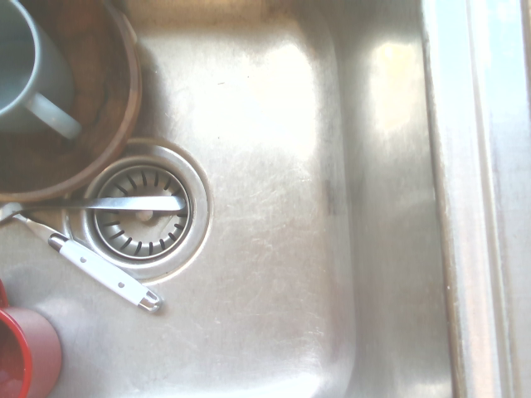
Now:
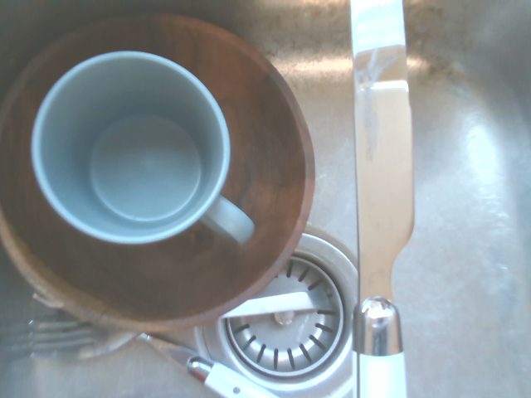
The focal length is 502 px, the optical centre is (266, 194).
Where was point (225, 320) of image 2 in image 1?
[91, 212]
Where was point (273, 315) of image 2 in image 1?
[134, 213]
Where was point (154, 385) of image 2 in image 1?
[27, 255]
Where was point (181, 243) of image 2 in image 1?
[50, 146]
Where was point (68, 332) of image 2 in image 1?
out of view
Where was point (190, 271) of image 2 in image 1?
[54, 167]
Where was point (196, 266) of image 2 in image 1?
[59, 163]
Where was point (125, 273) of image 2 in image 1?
[2, 165]
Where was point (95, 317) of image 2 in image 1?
out of view
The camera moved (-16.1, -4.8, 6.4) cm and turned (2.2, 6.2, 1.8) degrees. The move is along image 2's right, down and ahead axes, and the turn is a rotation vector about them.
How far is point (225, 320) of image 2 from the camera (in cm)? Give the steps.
Match in image 1: (91, 212)
Lens distortion: small
Corrected for the turn = (91, 212) rotated by (-2.2, -6.2, -1.8) degrees = (28, 239)
Disparity in x = 28 − 225 = -197 px
Pixels from centre = 28 − 266 = -238 px
Depth = (focal length × move right − pixels from centre × move ahead) / disparity = (502 × (-16.1) − (-238) × 6.4) / (-197) = (-8082.2 − (-1523.2)) / (-197) = -6559 / (-197) = 33.3 cm
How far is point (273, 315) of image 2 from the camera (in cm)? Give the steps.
Match in image 1: (134, 213)
Lens distortion: small
Corrected for the turn = (134, 213) rotated by (-2.2, -6.2, -1.8) degrees = (75, 239)
Disparity in x = 75 − 273 = -198 px
Pixels from centre = 75 − 266 = -191 px
Depth = (focal length × move right − pixels from centre × move ahead) / disparity = (502 × (-16.1) − (-191) × 6.4) / (-198) = (-8082.2 − (-1222.4)) / (-198) = -6859.8 / (-198) = 34.6 cm
